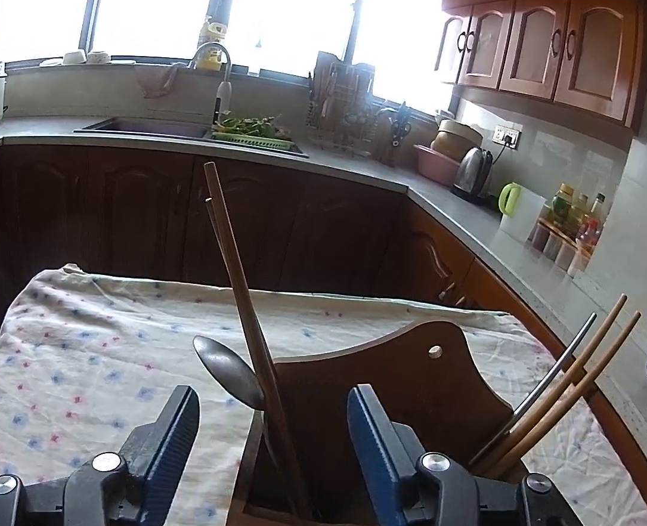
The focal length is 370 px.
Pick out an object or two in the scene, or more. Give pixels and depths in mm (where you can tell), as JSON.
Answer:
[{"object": "kettle", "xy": [473, 170], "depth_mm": 1342}, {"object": "U-shaped kitchen counter", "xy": [49, 135], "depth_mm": 892}, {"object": "metal spoon", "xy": [228, 370]}, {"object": "floral tablecloth", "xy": [79, 385], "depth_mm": 258}, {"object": "sink", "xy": [157, 126]}]

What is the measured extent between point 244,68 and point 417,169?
914mm

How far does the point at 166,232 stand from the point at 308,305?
860 millimetres

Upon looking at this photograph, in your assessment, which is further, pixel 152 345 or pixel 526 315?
pixel 526 315

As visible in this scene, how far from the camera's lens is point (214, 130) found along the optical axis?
4.037 feet

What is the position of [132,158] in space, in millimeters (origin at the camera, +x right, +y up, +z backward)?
(-578, 341, -1004)

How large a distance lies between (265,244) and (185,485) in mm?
1056

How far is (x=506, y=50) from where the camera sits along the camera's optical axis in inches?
42.86

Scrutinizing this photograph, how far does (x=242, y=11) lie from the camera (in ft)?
4.79

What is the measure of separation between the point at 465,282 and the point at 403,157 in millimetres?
940

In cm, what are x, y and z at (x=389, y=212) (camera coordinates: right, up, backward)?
(23.0, 17.8, -126.5)

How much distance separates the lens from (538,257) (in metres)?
0.96

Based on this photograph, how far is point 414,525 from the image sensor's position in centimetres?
6.2

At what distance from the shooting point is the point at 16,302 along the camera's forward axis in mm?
319

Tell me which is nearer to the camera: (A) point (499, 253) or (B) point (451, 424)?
(B) point (451, 424)

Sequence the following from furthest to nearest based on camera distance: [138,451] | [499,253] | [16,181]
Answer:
[16,181], [499,253], [138,451]

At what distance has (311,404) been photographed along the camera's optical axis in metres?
0.17

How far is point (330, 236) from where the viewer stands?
4.175 feet
